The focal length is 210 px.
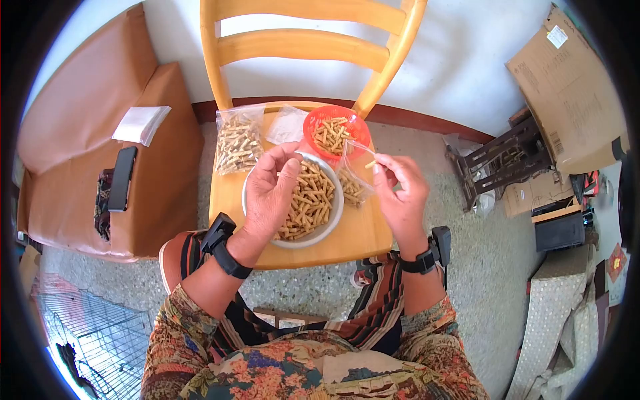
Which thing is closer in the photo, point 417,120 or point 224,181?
point 224,181

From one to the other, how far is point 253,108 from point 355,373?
1.851 ft

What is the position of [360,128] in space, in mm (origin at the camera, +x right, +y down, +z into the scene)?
(96, -189, 503)

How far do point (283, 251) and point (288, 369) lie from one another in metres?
0.24

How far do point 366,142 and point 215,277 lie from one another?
429 mm

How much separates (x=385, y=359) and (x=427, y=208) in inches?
36.57

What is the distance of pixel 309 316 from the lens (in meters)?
0.75

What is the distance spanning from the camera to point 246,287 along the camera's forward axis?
740mm

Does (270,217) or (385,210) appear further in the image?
(385,210)

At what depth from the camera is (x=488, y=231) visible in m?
1.10

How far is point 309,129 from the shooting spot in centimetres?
48.1

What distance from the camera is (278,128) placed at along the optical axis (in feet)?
1.62

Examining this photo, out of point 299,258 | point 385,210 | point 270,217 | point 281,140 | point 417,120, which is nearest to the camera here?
point 270,217

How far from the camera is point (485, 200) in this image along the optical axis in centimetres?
107.8

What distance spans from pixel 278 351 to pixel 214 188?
0.36 m

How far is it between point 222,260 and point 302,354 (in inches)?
7.63

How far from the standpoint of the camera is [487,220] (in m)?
1.12

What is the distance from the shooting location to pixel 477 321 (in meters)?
0.91

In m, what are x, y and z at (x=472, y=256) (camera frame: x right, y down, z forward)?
(0.933, 0.345, 1.006)

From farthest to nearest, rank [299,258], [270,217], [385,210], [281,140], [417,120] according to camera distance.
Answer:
[417,120]
[281,140]
[299,258]
[385,210]
[270,217]

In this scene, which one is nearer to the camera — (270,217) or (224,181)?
(270,217)

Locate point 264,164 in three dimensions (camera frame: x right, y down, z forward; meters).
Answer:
(-0.079, -0.050, 0.263)

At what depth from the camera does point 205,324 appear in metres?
0.23
